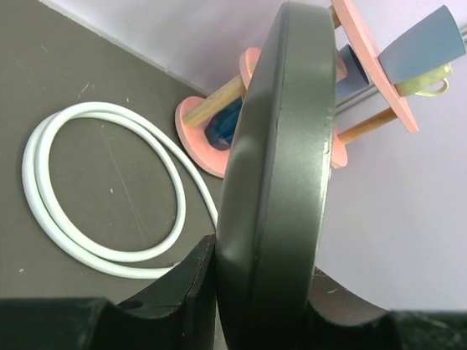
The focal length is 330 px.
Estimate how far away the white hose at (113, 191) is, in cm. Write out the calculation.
Real size ~ 23.8 cm
Edges: (45, 119), (168, 249)
Apparent size = sqrt((168 - 45)**2 + (249 - 119)**2) = 179 px
Distance from the camera = focal length * real size / apparent size = 330 * 23.8 / 179 = 43.9 cm
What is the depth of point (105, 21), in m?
0.587
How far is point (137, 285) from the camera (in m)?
0.443
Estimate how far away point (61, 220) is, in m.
0.378
